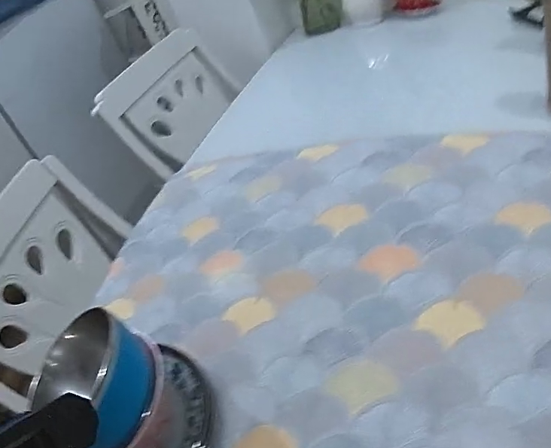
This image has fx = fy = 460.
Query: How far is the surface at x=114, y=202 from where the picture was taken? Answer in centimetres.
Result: 135.4 cm
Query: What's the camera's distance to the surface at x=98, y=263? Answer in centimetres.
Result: 72.8 cm
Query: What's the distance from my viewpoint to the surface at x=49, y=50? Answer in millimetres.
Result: 1127 mm
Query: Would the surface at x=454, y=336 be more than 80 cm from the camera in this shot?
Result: no
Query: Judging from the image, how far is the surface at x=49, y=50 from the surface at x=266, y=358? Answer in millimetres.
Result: 1150 mm
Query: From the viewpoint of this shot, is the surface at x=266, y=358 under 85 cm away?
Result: yes
